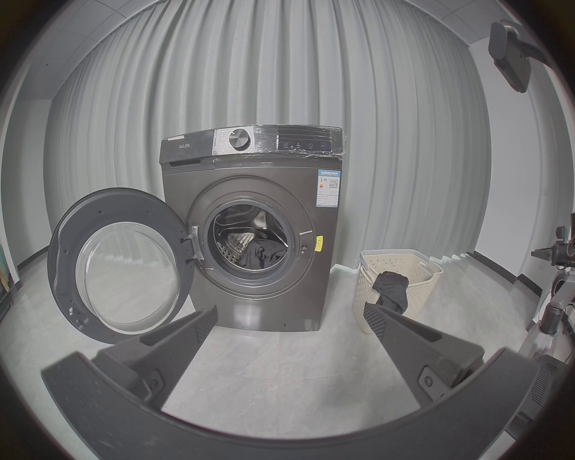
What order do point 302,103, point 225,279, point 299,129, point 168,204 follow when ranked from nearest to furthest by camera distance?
1. point 299,129
2. point 168,204
3. point 225,279
4. point 302,103

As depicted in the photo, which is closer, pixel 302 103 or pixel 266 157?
pixel 266 157

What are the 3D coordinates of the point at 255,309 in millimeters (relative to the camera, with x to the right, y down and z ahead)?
(-135, 339, 601)

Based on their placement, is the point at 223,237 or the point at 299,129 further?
the point at 223,237

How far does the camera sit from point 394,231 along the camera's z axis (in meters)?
1.089

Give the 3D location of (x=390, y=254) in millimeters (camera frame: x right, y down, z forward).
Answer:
(559, 138, 738)

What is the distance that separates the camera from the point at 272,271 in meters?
0.574

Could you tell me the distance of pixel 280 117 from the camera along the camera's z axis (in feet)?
2.665

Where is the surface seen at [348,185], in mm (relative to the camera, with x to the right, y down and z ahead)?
(426, -307, 1027)

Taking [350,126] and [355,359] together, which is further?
[350,126]

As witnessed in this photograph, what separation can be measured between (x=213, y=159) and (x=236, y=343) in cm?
74.9

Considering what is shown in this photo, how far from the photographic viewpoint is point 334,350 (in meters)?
0.562

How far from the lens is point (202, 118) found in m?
0.796

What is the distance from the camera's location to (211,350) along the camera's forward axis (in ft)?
1.763

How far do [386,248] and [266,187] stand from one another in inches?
45.40

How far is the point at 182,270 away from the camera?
0.451 m

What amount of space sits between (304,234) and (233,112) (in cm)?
89.5

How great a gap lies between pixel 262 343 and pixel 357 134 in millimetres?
1320

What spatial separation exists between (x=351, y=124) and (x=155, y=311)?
1391 millimetres

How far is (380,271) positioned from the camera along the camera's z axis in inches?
30.15

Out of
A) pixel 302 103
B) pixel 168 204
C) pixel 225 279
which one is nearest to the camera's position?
pixel 168 204

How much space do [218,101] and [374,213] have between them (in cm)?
132.0

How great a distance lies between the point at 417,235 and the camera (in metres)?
1.086
